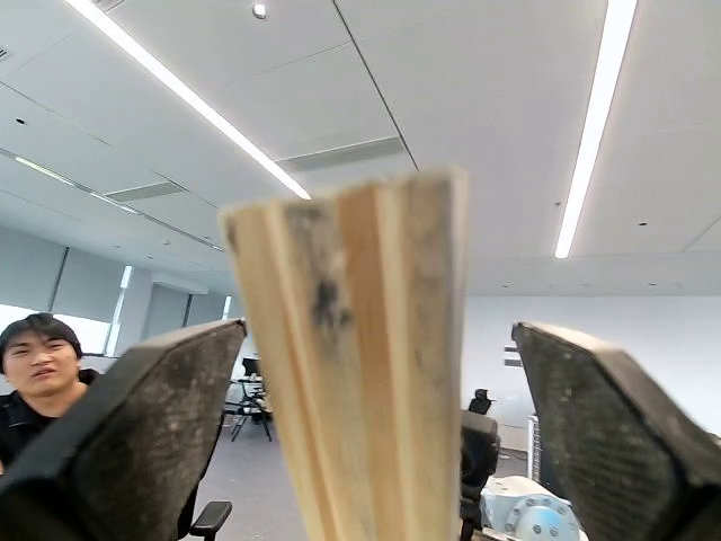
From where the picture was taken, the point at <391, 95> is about 1.68 m away.
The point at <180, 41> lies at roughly 1.54 m from the camera.
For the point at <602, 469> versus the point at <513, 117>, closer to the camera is the point at <602, 469>.
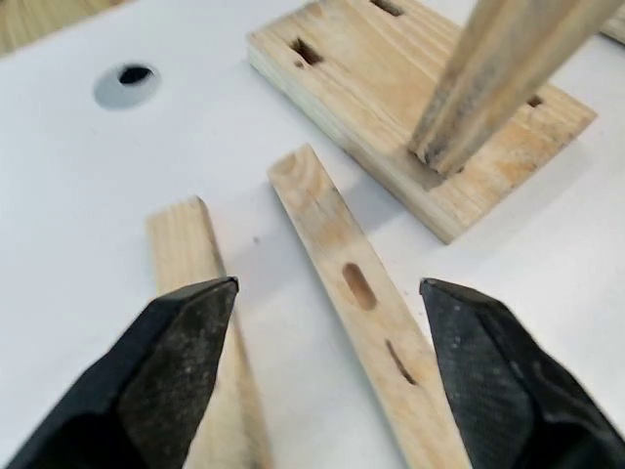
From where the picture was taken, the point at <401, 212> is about 0.22 m away.
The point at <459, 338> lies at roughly 0.07 m from the camera.
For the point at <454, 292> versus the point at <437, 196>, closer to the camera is the point at <454, 292>.
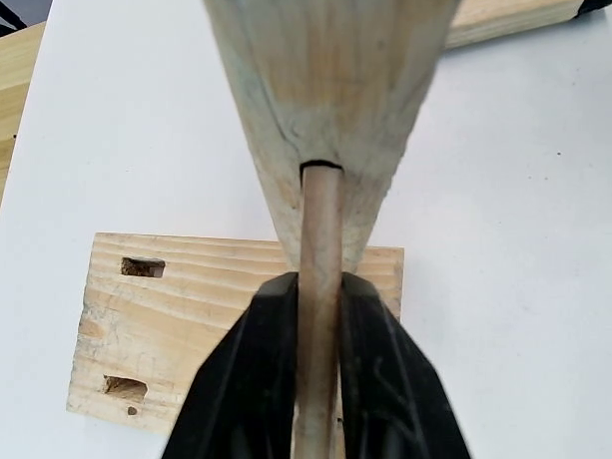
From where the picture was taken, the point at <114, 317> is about 0.17 m away.
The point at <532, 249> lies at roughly 0.20 m from the camera.
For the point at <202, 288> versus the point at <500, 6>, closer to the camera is the point at <202, 288>.
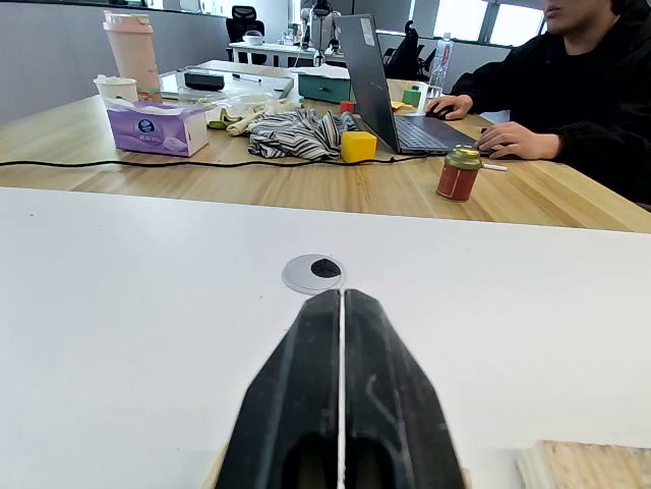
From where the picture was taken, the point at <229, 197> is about 0.41 m away.
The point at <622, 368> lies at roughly 0.23 m from the camera.
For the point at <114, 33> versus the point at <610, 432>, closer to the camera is the point at <610, 432>.
